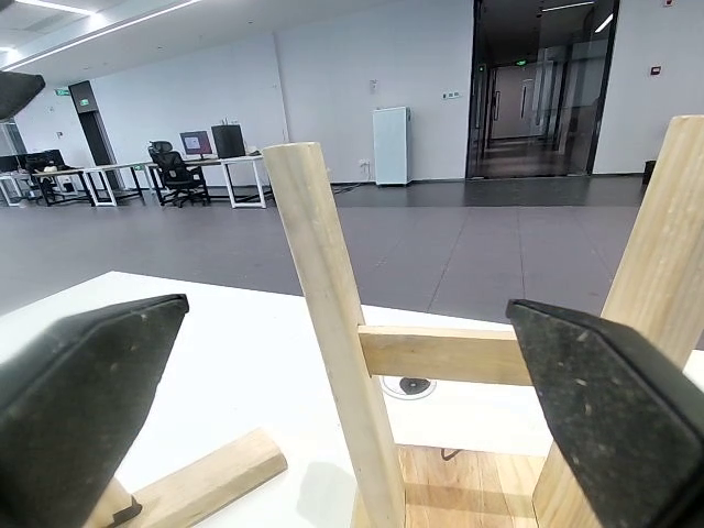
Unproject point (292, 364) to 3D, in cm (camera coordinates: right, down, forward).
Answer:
(-6.6, 9.2, 37.6)

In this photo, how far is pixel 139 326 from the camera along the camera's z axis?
7.5cm

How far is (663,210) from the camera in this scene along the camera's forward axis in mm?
133

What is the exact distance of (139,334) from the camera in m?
0.075

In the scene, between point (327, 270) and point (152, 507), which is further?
point (152, 507)

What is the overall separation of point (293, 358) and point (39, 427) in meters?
0.343

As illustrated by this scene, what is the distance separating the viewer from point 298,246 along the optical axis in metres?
0.147

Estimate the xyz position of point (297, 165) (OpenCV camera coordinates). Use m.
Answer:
(-0.022, -0.049, 0.139)

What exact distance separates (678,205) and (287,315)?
0.419m

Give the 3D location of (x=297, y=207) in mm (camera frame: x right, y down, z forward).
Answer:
(-23, -32, 142)

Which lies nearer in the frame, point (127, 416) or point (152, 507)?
point (127, 416)

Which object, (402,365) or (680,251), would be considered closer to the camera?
(680,251)

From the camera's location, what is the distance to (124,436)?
0.070m

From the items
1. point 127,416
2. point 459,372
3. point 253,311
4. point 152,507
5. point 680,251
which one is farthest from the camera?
point 253,311

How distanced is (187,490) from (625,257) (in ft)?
1.004

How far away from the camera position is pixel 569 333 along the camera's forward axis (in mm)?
70

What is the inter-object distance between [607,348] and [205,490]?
0.273m

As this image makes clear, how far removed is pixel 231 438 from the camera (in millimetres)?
285

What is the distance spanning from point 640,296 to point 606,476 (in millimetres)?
115

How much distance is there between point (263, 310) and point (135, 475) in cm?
26.5

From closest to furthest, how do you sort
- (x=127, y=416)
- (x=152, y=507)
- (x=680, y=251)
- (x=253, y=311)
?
(x=127, y=416), (x=680, y=251), (x=152, y=507), (x=253, y=311)

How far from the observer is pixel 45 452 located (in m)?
0.051

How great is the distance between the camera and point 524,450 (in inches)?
10.02
